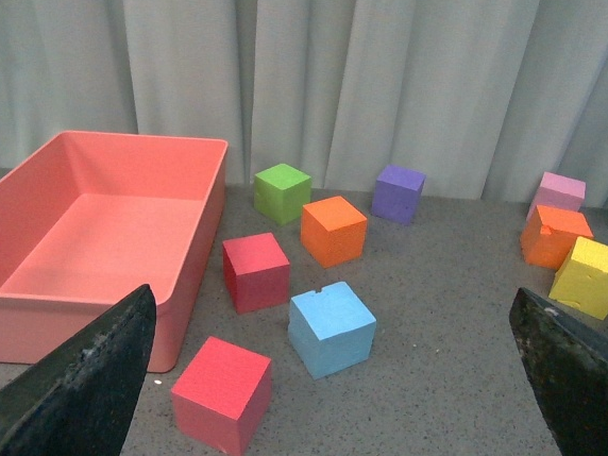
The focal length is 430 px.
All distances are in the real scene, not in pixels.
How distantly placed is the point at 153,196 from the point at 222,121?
0.157 metres

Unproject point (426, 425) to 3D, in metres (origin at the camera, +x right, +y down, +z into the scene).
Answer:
(0.109, 0.176, 0.380)

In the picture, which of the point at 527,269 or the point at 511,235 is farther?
the point at 511,235

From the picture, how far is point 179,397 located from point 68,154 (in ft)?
1.450

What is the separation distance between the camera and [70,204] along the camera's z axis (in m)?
0.612

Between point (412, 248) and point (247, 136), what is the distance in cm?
31.0

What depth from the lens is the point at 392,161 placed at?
0.691m

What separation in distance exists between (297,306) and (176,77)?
40.1cm

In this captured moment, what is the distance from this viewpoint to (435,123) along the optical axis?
64.8 centimetres

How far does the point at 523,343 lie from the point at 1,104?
804mm

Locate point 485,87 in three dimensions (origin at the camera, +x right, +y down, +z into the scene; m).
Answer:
(0.259, -0.201, 0.611)

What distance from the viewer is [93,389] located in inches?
2.80

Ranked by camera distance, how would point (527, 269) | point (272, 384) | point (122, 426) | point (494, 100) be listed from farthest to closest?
point (494, 100) → point (527, 269) → point (272, 384) → point (122, 426)

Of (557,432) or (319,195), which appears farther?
(319,195)

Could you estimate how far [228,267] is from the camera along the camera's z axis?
0.468 metres

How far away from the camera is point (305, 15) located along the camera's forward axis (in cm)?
56.1

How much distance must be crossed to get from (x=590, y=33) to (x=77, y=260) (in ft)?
2.403

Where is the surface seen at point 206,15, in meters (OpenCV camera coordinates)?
(-0.131, -0.286, 0.561)

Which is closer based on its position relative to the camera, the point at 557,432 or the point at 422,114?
the point at 557,432

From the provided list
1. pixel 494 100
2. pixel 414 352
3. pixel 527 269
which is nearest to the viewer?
pixel 414 352

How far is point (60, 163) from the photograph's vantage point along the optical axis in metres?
0.583

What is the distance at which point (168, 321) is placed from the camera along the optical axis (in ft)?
1.175

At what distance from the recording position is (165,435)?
349 mm
